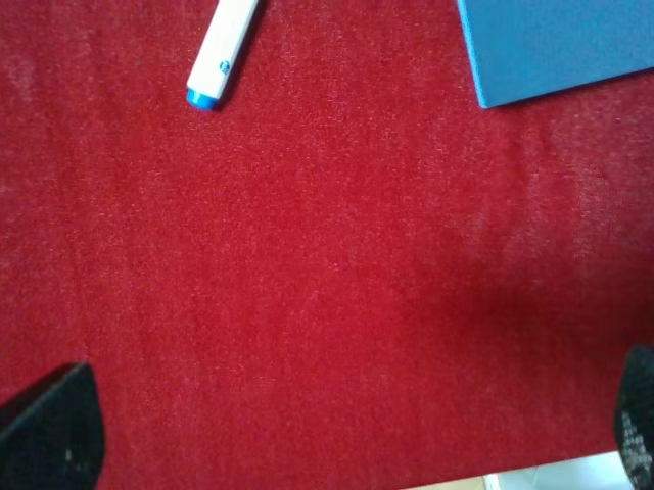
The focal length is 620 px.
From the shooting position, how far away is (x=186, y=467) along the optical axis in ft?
1.170

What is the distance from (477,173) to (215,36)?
14.6 cm

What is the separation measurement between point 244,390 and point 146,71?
17.7 centimetres

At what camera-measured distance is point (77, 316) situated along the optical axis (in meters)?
0.340

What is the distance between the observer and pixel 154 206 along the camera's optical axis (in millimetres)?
327

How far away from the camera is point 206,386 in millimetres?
346

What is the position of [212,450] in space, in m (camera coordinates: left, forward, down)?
(0.069, 0.354, 0.115)

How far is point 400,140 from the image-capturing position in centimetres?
31.5

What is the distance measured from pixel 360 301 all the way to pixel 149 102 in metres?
0.150

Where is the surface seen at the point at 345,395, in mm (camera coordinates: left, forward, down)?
(-7, 344, 81)

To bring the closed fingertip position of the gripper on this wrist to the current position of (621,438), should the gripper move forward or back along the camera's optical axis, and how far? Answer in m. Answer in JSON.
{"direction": "back", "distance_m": 0.029}

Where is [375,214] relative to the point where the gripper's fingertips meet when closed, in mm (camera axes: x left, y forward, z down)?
(-19, 199, -48)

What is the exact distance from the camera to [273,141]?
0.318 meters

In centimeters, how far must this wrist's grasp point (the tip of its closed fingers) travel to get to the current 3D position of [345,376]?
22.2

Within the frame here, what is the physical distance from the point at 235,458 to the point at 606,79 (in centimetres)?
28.1

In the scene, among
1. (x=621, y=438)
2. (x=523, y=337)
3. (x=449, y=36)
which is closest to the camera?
(x=621, y=438)

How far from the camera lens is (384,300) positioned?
0.332 metres

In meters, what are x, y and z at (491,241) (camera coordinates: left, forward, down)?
(-0.082, 0.323, -0.004)

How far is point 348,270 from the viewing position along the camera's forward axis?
0.329m

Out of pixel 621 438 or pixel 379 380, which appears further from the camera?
pixel 379 380

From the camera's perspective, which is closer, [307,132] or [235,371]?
[307,132]

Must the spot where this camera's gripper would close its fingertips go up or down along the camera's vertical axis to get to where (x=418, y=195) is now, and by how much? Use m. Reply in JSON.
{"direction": "up", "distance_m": 0.058}

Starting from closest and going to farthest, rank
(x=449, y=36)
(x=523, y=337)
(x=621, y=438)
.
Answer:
(x=621, y=438)
(x=449, y=36)
(x=523, y=337)

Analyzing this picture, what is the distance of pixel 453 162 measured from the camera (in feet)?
1.038

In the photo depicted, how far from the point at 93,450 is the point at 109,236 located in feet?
0.843
